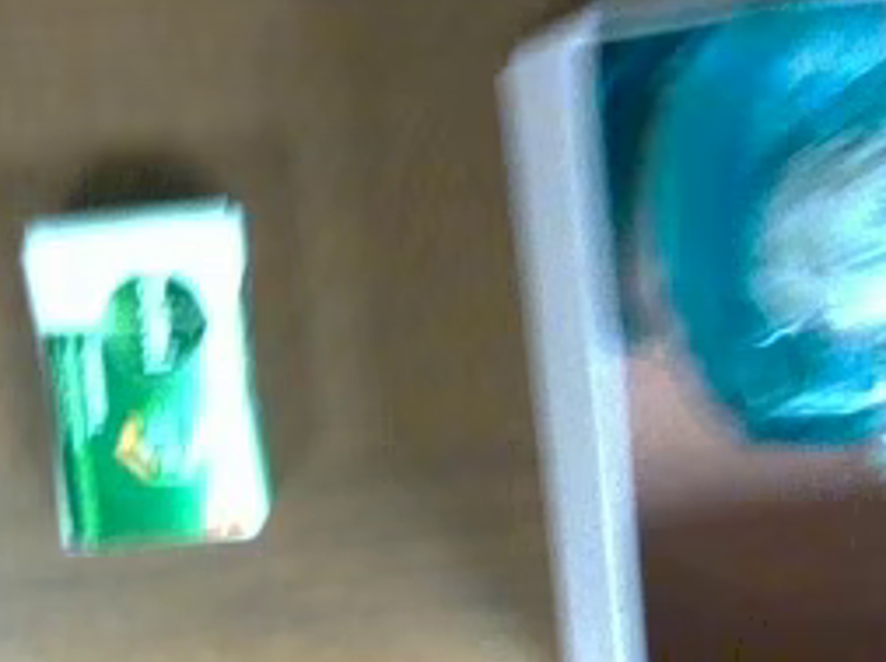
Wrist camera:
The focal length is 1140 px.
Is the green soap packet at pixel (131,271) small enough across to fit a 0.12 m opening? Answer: yes
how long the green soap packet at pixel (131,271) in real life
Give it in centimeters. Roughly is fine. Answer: I make the green soap packet at pixel (131,271) about 9 cm.
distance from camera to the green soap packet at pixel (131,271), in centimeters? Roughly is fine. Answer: 30 cm from the camera.
